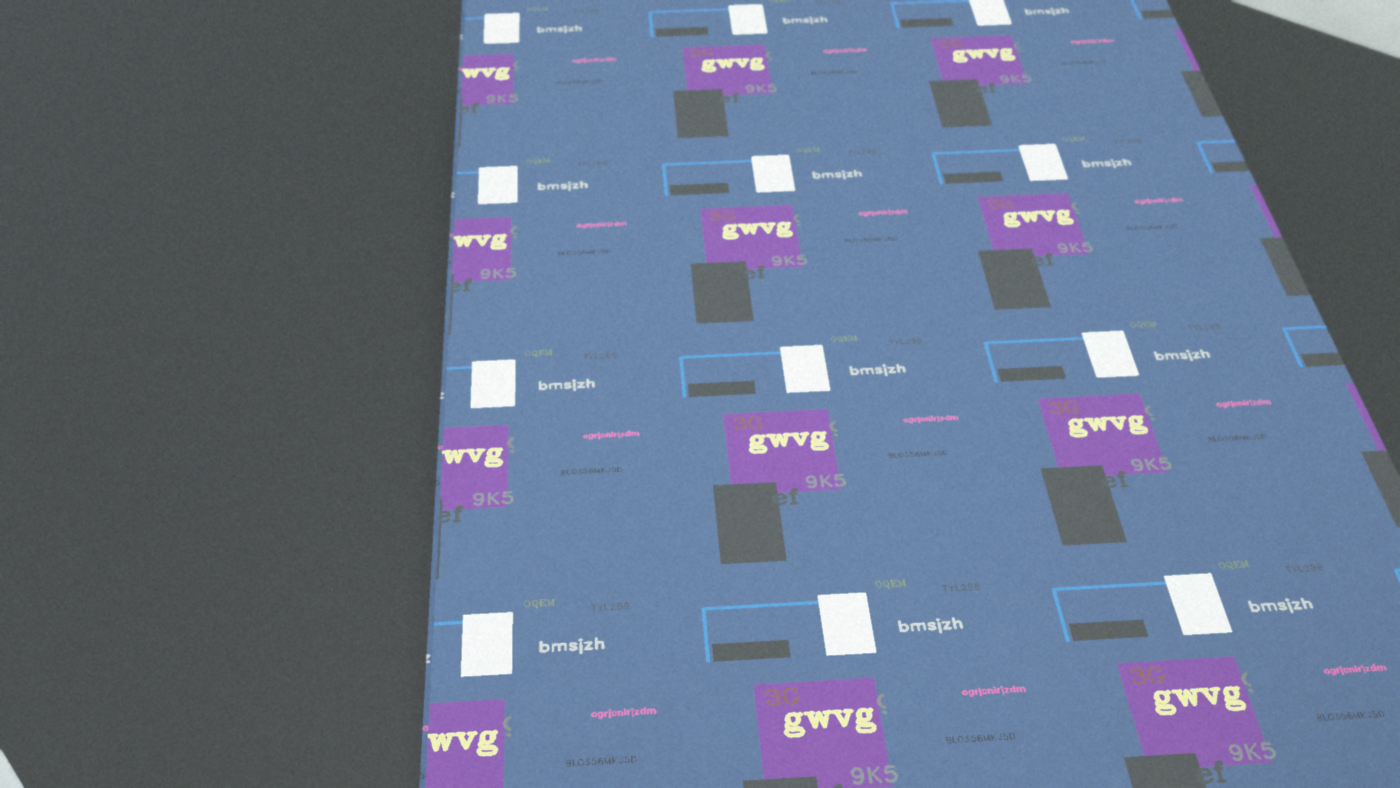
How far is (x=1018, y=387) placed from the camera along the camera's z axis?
28.4cm

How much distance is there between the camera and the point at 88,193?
354 mm

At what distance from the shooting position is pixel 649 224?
31.4 centimetres

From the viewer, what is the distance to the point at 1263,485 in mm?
268

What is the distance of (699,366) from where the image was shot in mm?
287

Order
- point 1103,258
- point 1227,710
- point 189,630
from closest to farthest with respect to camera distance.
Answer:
point 1227,710
point 189,630
point 1103,258

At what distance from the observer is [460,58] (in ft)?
1.16

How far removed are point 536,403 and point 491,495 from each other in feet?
0.07

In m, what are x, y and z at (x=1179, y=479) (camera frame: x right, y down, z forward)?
(0.081, 0.014, 0.269)

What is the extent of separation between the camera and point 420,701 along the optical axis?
264mm

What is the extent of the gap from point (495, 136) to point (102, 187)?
93 millimetres

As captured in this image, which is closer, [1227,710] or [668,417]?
[1227,710]

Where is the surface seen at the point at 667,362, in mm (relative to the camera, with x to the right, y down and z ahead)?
(-6, -6, 288)

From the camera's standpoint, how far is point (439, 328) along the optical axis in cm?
32.5

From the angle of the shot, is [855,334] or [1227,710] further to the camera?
[855,334]

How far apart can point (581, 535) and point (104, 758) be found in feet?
0.28

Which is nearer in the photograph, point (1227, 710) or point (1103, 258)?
point (1227, 710)

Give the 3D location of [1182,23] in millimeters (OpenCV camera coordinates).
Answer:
(121, -93, 402)

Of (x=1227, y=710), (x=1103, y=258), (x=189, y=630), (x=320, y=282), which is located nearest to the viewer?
(x=1227, y=710)

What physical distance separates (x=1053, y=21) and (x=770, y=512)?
0.16m

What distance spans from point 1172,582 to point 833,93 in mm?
138

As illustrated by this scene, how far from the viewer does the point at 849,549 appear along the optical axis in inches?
10.18

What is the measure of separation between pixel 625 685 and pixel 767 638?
23 mm
